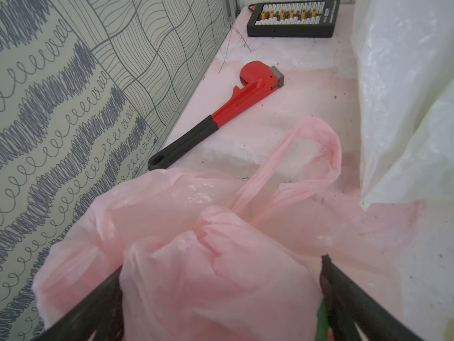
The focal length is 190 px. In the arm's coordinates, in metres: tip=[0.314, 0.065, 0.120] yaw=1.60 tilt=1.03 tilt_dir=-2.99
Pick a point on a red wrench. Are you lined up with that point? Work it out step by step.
Red wrench: pixel (252, 91)
Spot straight below the gripper: (249, 281)
Offset right in the picture ≈ 0.022 m
Offset up in the picture ≈ 0.216 m
Picture right, in the arm's axes = (cos(yaw), sin(yaw)) = (cos(1.60), sin(1.60)) = (-0.029, 1.000)
Picture up, in the arm's axes = (-sin(yaw), cos(yaw)) = (-1.000, -0.029)
Move = offset right × picture right + offset up × picture up = 0.022 × (-0.029, 1.000) + 0.216 × (-1.000, -0.029) = (-0.217, 0.016) m
Goal = tip + move = (0.314, 0.065) + (-0.217, 0.016) = (0.097, 0.081) m
Distance to move = √((-0.217)² + 0.016²) = 0.218 m
Lined up (within 0.02 m)? 0.218 ≥ 0.02, so no
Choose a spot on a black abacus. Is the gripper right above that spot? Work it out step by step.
Black abacus: pixel (291, 18)
Spot straight below the gripper: (249, 281)
Offset right in the picture ≈ 0.100 m
Offset up in the picture ≈ 0.360 m
Picture right, in the arm's axes = (cos(yaw), sin(yaw)) = (cos(1.60), sin(1.60)) = (-0.029, 1.000)
Picture up, in the arm's axes = (-sin(yaw), cos(yaw)) = (-1.000, -0.029)
Move = offset right × picture right + offset up × picture up = 0.100 × (-0.029, 1.000) + 0.360 × (-1.000, -0.029) = (-0.363, 0.090) m
Goal = tip + move = (0.314, 0.065) + (-0.363, 0.090) = (-0.049, 0.155) m
Distance to move = √((-0.363)² + 0.090²) = 0.374 m
Lined up (within 0.02 m)? 0.374 ≥ 0.02, so no
